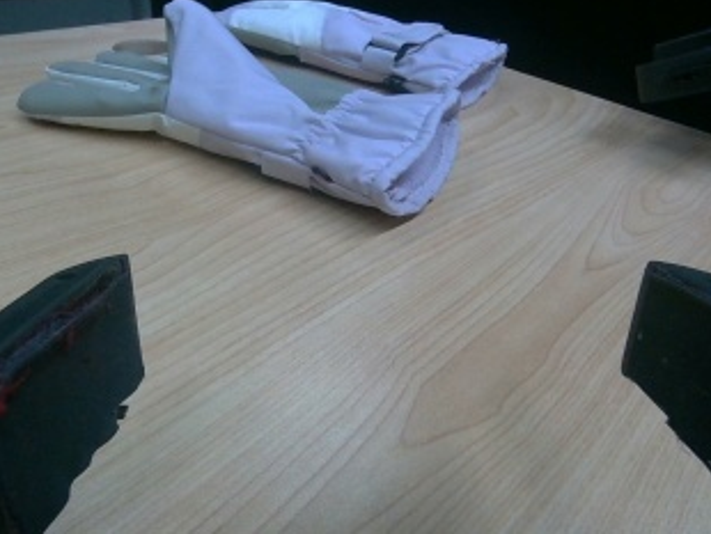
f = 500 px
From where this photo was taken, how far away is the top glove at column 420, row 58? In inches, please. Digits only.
13.8
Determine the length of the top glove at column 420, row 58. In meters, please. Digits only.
0.228
